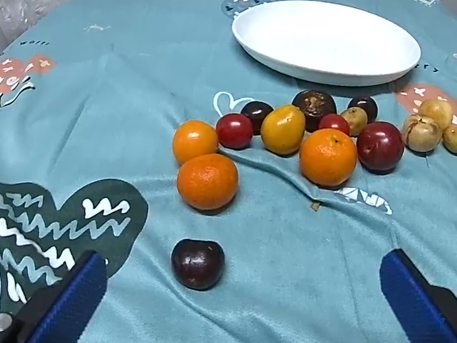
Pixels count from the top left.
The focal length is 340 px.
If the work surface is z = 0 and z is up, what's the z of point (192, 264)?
Its height is 1.7 cm.
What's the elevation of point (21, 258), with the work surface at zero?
Its height is 1.6 cm.
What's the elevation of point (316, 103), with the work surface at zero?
It's 1.7 cm up.
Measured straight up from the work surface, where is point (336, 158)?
It's 2.5 cm up.
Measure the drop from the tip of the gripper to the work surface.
The drop is 7.8 cm.
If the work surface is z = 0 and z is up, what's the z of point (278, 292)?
Its height is 0.0 cm.
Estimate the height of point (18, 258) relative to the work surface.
Its height is 1.7 cm.
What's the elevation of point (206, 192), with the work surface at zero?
It's 1.8 cm up.
